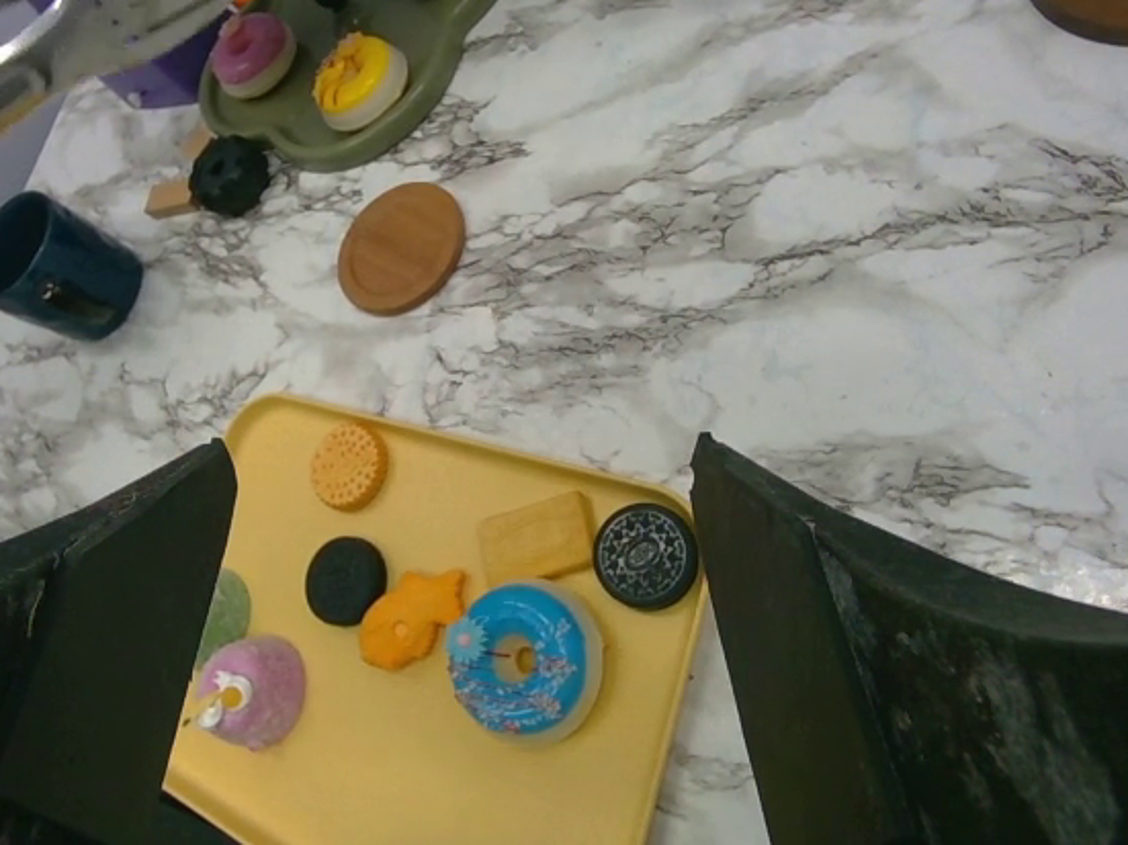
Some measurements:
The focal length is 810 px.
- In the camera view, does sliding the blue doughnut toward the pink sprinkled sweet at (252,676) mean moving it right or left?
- left
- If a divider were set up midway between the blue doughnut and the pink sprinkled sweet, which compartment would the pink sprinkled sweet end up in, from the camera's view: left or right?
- left
